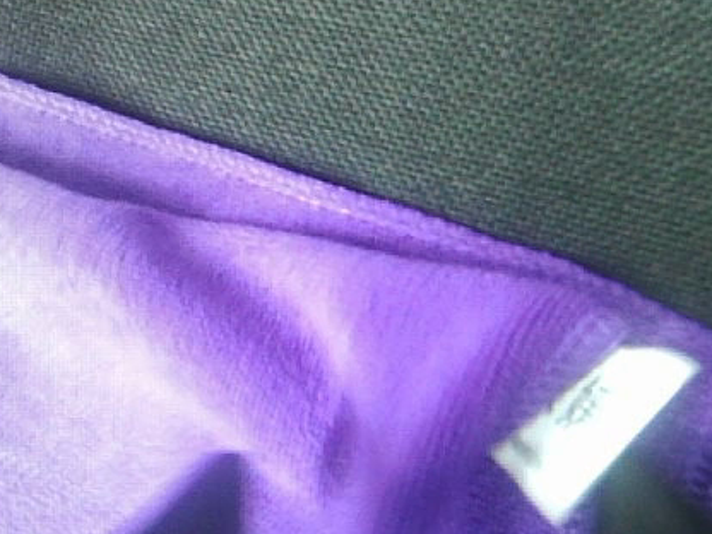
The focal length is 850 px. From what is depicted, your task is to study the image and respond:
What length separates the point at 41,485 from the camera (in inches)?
6.69

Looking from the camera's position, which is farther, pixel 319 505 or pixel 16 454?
pixel 16 454

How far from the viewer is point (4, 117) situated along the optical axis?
176mm

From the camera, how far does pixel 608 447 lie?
0.376ft

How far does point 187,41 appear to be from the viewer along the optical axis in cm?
15.7

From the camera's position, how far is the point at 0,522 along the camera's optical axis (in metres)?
0.175

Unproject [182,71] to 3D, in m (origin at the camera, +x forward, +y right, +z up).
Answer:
(0.158, -0.031, 0.035)

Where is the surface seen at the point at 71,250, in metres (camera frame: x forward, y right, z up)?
(0.156, -0.050, 0.003)

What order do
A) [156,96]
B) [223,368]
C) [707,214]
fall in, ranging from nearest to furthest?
[707,214] → [223,368] → [156,96]

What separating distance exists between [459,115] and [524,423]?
0.049m

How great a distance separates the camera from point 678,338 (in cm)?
11.7

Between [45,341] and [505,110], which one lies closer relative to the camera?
[505,110]

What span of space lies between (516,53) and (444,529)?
7.2cm

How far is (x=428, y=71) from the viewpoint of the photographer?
5.38 inches

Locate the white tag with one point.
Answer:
[593, 418]

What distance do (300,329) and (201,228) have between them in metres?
0.028

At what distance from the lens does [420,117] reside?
13.8 cm

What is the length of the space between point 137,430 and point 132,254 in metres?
0.032
